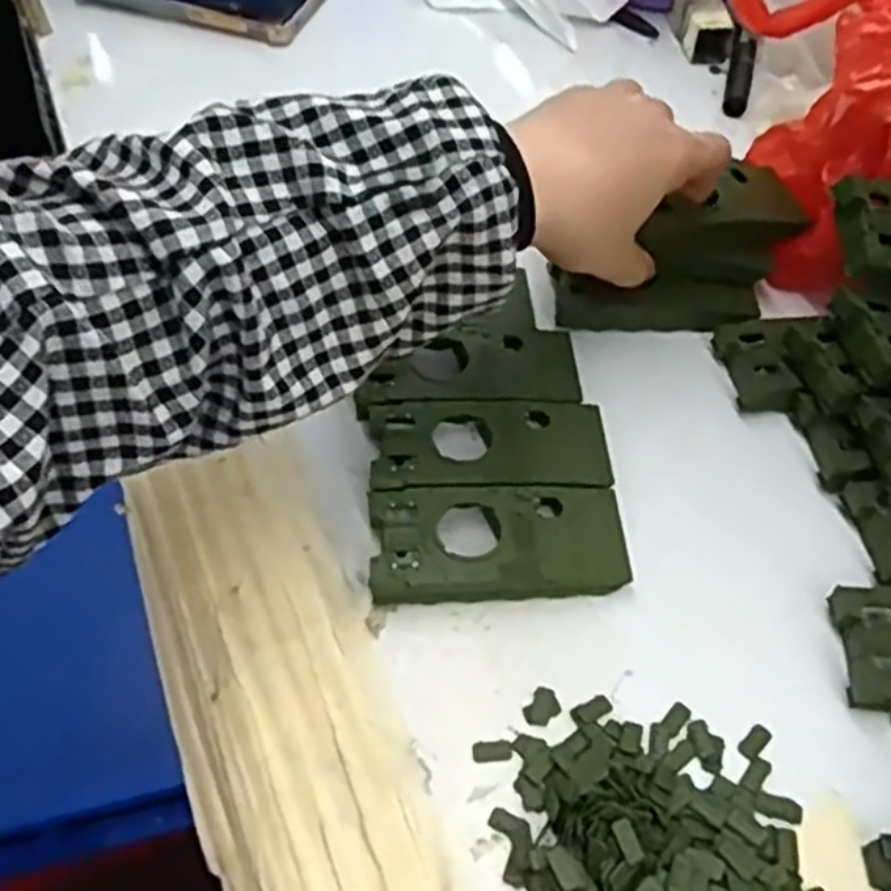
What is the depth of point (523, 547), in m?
0.365
